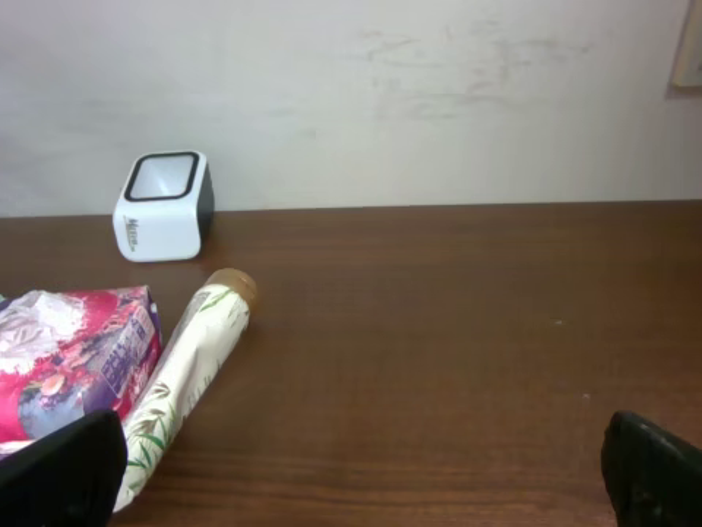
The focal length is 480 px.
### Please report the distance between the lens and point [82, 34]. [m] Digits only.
0.55

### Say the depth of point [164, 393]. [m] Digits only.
0.30

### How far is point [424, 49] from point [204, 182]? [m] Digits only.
0.29

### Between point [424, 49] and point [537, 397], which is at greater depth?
point [424, 49]

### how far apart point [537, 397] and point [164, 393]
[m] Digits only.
0.25

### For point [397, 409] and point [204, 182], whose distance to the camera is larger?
point [204, 182]

